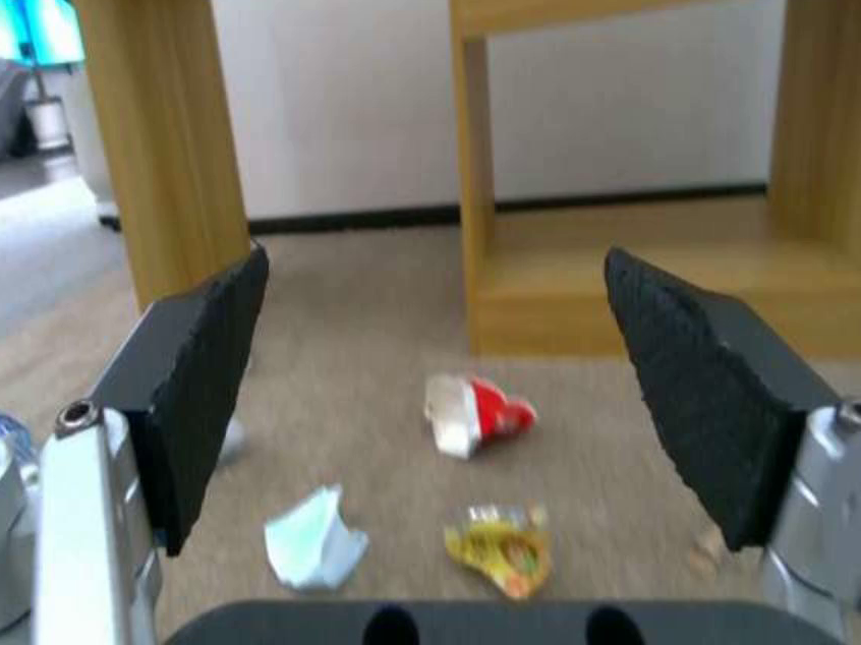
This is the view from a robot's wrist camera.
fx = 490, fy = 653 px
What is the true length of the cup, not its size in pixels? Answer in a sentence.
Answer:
The estimate for the length of the cup is 5.5 in.
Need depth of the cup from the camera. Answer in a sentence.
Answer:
The photo places the cup at a depth of 23.9 in.
